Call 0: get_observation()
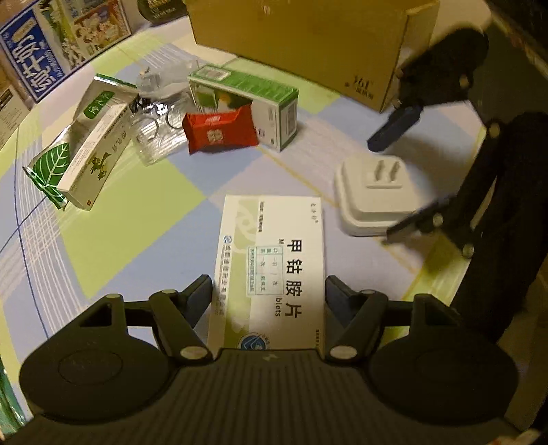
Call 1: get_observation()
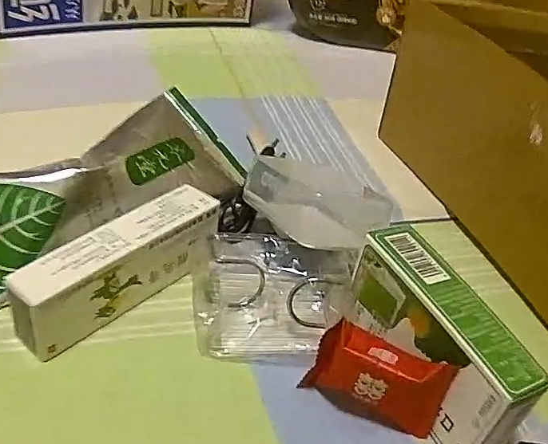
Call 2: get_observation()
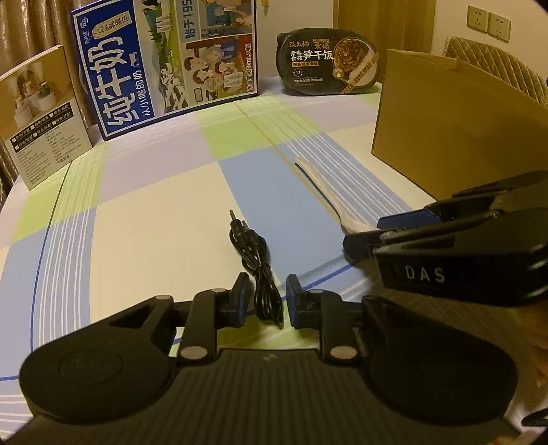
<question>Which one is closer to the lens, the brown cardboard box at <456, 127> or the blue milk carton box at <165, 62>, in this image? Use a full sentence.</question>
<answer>Of the brown cardboard box at <456, 127> and the blue milk carton box at <165, 62>, the one in front from the camera's view is the brown cardboard box.</answer>
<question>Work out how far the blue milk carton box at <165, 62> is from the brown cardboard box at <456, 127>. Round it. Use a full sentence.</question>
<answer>The actual distance between the blue milk carton box at <165, 62> and the brown cardboard box at <456, 127> is close to 37 cm.</answer>
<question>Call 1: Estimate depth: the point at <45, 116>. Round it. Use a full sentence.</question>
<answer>The camera is separated from the point at <45, 116> by 44 cm.</answer>
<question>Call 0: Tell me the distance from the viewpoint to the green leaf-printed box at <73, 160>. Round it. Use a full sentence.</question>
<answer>The z-distance from the camera to the green leaf-printed box at <73, 160> is 20 cm.</answer>
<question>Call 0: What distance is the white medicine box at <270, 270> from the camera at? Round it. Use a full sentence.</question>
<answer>The white medicine box at <270, 270> appears at a camera distance of 16 cm.</answer>
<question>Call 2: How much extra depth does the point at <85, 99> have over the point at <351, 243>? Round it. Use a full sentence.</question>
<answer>The extra depth of the point at <85, 99> over the point at <351, 243> is 11 cm.</answer>
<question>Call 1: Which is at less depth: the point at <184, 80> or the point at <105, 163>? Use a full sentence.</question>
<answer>Weighing the point at <184, 80> against the point at <105, 163> for camera distance, the nearer is the point at <105, 163>.</answer>
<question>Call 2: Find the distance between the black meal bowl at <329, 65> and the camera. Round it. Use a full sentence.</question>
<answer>The distance from the camera to the black meal bowl at <329, 65> is 39 cm.</answer>
